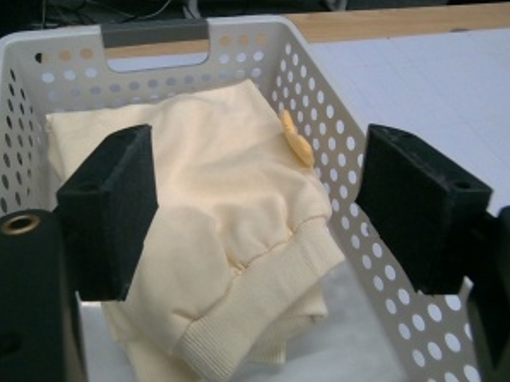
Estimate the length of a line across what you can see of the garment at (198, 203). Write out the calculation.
Actual size: about 18.2 cm
Opposite edges: (162, 102), (253, 357)
Apparent size = sqrt((253 - 162)^2 + (357 - 102)^2) = 271 px
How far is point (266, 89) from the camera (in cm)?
33.0
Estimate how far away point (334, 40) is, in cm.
46.4
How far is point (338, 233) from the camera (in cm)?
26.3
